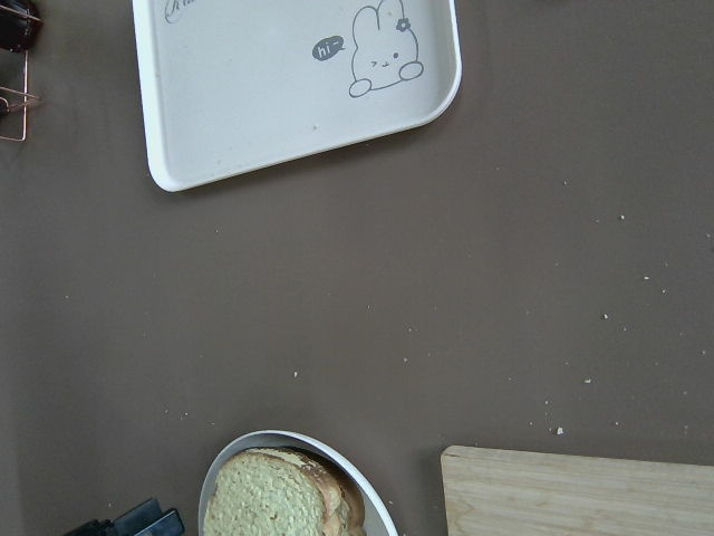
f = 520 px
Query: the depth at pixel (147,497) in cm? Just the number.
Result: 52.6
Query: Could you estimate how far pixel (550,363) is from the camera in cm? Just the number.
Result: 32.0
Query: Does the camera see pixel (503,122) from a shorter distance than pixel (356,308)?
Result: Yes
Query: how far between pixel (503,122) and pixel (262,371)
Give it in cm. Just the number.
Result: 27.5
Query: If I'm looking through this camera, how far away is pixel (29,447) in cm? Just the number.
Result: 64.0
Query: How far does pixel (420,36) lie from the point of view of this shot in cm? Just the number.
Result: 35.4
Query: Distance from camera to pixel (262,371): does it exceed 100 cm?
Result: No
